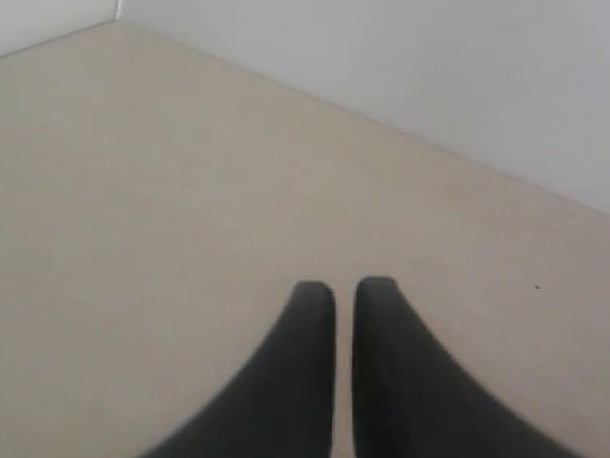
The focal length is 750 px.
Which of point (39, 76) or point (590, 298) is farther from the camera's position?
point (39, 76)

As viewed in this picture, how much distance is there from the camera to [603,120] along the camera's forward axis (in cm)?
61.3

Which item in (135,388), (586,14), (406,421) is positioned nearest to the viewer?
(406,421)

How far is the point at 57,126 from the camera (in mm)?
546

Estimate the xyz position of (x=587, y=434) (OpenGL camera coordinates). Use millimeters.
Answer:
(152, -110, -413)

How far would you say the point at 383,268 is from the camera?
1.636ft

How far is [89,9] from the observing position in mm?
709

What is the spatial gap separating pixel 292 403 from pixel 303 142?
553 millimetres

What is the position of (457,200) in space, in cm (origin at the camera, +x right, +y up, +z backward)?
(12.3, 2.3, -60.8)

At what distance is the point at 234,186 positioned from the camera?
53.8 centimetres

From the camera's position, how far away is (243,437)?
7.3 cm

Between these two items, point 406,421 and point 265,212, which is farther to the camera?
point 265,212

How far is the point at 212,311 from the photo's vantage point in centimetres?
42.3

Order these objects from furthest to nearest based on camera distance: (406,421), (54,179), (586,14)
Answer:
(586,14) > (54,179) > (406,421)

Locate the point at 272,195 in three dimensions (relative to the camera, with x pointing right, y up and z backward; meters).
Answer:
(-0.023, 0.024, -0.542)

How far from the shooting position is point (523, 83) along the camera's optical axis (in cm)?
62.5

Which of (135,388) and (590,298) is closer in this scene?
(135,388)

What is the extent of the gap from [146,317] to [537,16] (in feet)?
1.301

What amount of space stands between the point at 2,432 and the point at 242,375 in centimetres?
27.6

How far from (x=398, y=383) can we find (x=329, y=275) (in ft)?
1.287

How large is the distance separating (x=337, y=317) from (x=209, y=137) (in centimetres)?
50.2

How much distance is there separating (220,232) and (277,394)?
40.7 cm

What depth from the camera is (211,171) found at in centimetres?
54.9
